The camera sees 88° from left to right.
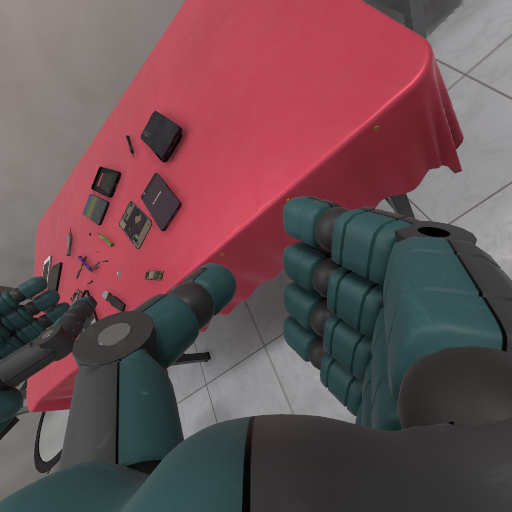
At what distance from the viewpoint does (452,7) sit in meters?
0.995

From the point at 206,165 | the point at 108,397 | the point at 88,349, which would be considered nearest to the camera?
the point at 108,397

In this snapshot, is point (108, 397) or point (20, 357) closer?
point (108, 397)

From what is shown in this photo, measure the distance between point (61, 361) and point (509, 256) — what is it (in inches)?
50.51

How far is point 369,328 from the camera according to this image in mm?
115

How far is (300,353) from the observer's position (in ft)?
0.575

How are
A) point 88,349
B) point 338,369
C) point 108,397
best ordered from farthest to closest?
point 338,369 > point 88,349 > point 108,397

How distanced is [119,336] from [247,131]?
17.36 inches

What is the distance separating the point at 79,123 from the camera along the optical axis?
1.274 meters

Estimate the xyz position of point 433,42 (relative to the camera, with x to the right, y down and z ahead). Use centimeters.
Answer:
(68.3, -82.2, 100.8)

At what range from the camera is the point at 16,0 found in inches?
36.09

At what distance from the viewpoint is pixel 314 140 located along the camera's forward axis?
0.375 m

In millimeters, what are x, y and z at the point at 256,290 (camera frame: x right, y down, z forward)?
(2, 164, 1245)

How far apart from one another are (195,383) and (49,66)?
5.099 feet

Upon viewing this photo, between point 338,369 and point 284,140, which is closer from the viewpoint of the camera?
point 338,369

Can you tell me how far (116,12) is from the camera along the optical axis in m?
1.034

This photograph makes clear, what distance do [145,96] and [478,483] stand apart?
0.964 metres

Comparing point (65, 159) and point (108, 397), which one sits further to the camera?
point (65, 159)

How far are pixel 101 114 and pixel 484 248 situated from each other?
65.41 inches

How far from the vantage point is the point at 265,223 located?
0.426 meters

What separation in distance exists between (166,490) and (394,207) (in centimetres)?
78.9

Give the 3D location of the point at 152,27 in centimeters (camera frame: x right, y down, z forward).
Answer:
(-43.8, -96.7, 110.9)

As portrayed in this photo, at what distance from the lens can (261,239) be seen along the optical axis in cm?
45.6
